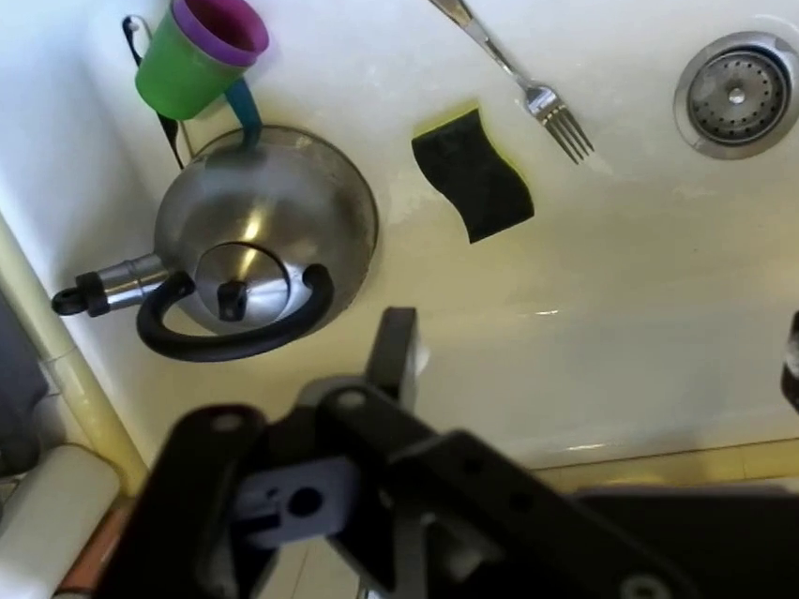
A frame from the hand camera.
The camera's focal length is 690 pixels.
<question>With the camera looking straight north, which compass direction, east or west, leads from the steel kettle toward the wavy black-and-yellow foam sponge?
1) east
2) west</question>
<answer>1</answer>
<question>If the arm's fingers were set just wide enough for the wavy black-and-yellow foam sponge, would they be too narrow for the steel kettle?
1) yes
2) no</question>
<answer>1</answer>
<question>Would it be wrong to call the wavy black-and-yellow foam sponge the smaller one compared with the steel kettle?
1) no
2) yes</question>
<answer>1</answer>
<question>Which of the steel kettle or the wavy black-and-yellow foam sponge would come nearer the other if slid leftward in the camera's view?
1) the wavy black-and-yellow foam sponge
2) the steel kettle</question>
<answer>1</answer>
